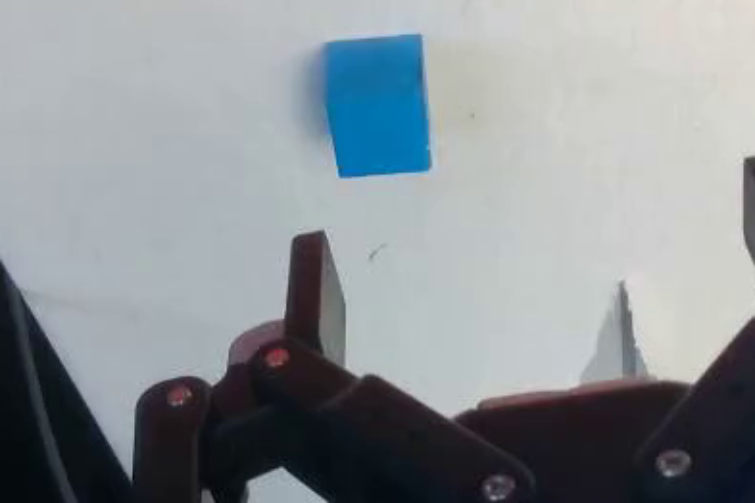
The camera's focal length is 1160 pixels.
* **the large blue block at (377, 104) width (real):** 52 millimetres
